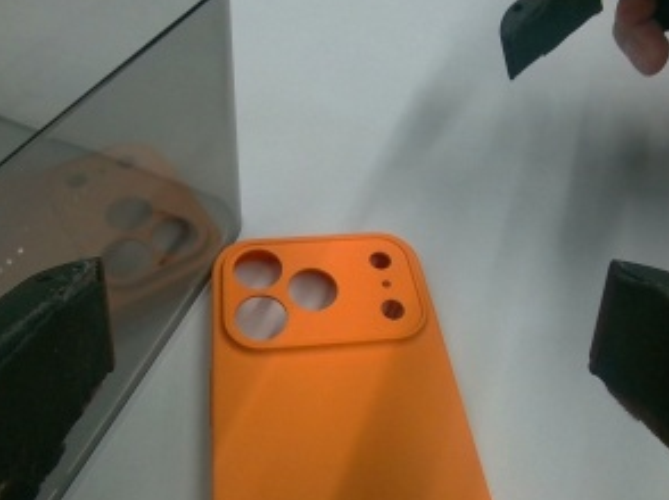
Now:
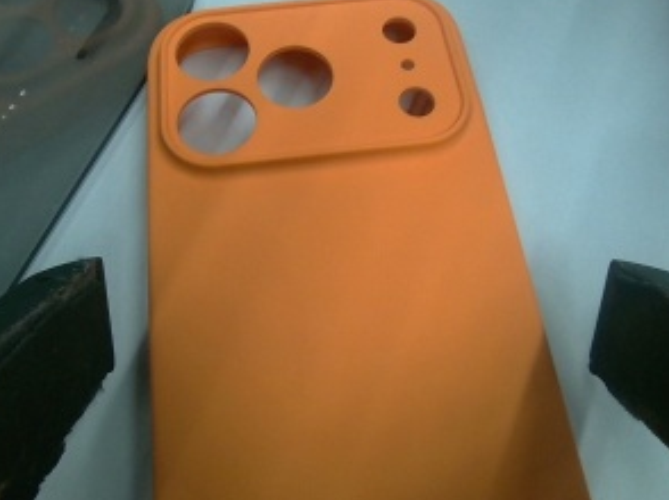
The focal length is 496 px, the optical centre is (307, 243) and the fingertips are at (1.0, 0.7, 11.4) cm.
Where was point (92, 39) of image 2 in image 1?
[170, 252]
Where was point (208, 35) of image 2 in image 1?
[253, 257]
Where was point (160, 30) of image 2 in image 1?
[221, 251]
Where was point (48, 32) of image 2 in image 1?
[146, 249]
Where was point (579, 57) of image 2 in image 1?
[499, 278]
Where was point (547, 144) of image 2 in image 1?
[481, 338]
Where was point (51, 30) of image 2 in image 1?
[148, 248]
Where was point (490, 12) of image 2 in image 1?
[439, 245]
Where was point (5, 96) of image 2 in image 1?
[116, 293]
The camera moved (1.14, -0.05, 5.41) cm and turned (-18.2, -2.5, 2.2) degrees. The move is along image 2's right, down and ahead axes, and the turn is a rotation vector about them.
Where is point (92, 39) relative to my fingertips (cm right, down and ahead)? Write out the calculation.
In image 1: (170, 252)
Lens distortion: small
Corrected for the turn = (170, 252) rotated by (18.2, 2.5, -2.2) degrees = (185, 96)
Shift in x = 185 - 92 = 93 px
Pixels from centre = 185 - 307 = -122 px
Depth = (focal length * move right - pixels from centre * move ahead) / shift = (496 * 1.14 - (-122) * 5.41) / 93 = (565.44 - (-660.02)) / 93 = 1225.46 / 93 = 13.2 cm
Right of the camera = (x - centre x) * depth / focal length = (92 - 307) * 13.2 / 496 = -5.7 cm
Down from the camera = (y - centre y) * depth / focal length = (39 - 243) * 13.2 / 496 = -5.4 cm
Offset = (right, down, depth) - fingertips = (-5.7, -5.4, 13.2) - (1.0, 0.7, 11.4) = (-6.7, -6.1, 1.8) cm
Would the fingertips close on that exact spot? no
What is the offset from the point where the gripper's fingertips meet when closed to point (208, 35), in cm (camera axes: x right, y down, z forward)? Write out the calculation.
In image 1: (253, 257)
Lens distortion: small
Corrected for the turn = (253, 257) rotated by (18.2, 2.5, -2.2) degrees = (271, 97)
Shift in x = 271 - 208 = 63 px
Pixels from centre = 271 - 307 = -36 px
Depth = (focal length * move right - pixels from centre * move ahead) / shift = (496 * 1.14 - (-36) * 5.41) / 63 = (565.44 - (-194.76)) / 63 = 760.2 / 63 = 12.1 cm
Right of the camera = (x - centre x) * depth / focal length = (208 - 307) * 12.1 / 496 = -2.4 cm
Down from the camera = (y - centre y) * depth / focal length = (35 - 243) * 12.1 / 496 = -5.1 cm
Offset = (right, down, depth) - fingertips = (-2.4, -5.1, 12.1) - (1.0, 0.7, 11.4) = (-3.4, -5.8, 0.7) cm
Would the fingertips close on that exact spot? no
